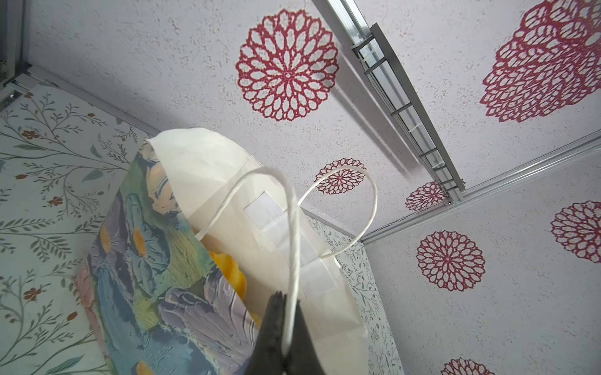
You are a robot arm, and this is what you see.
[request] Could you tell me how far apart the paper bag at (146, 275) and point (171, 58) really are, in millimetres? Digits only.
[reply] 387
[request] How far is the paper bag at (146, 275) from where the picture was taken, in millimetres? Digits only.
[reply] 162
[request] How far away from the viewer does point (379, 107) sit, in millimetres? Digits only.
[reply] 517
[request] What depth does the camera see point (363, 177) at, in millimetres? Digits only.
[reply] 718
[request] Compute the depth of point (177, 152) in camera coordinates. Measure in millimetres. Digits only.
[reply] 184
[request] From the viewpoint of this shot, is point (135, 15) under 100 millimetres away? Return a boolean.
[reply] false
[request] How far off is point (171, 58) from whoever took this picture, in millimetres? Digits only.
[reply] 395
